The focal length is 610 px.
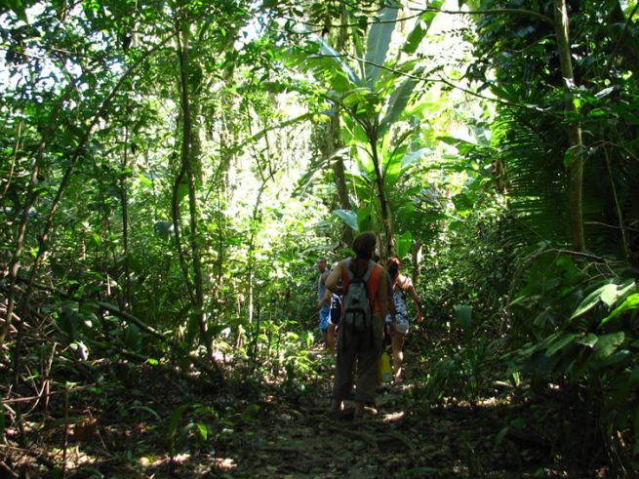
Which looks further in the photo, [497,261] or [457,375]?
[497,261]

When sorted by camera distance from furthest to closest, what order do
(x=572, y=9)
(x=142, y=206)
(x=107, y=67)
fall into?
(x=142, y=206) > (x=572, y=9) > (x=107, y=67)

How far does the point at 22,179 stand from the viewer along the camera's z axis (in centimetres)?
364

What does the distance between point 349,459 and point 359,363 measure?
1.24m

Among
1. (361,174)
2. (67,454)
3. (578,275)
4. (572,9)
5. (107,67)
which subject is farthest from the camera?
(361,174)

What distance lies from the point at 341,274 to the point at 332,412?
1.34m

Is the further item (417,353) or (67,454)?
(417,353)

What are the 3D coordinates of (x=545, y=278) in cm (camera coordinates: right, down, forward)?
(111, 19, 293)

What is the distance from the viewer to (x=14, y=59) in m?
3.77

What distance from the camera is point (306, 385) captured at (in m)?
6.88

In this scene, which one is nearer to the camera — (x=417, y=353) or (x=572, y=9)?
(x=572, y=9)

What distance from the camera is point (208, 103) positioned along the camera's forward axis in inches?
265

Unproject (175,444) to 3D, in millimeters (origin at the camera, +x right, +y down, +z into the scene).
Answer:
(-1076, 1530, 4516)

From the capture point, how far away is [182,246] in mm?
6931

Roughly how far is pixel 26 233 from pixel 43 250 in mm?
1268

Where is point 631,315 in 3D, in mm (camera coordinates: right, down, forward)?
(1330, 324, 2518)

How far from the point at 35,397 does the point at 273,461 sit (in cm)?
198

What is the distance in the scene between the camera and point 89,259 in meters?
6.18

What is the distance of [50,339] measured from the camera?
3578 millimetres

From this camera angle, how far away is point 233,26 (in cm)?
552

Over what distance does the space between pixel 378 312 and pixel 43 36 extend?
357 centimetres

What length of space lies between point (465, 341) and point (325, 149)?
25.6 feet

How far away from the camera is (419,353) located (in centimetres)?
887
